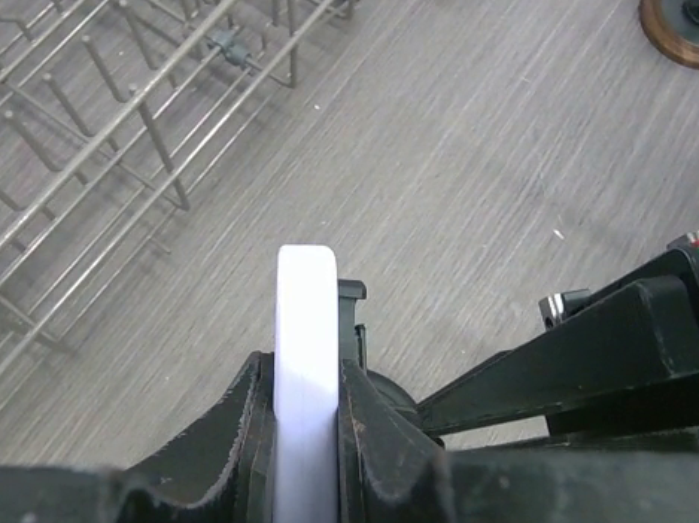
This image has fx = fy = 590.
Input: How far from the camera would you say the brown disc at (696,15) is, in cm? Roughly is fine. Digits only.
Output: 47
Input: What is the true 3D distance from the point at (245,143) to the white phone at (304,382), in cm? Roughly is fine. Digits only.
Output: 33
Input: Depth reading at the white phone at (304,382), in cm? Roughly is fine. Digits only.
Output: 11
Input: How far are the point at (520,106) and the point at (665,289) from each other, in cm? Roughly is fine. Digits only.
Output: 35
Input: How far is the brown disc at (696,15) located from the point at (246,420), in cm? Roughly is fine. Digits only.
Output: 52
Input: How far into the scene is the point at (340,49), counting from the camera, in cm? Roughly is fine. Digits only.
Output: 45
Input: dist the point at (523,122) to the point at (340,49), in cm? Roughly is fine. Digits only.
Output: 15
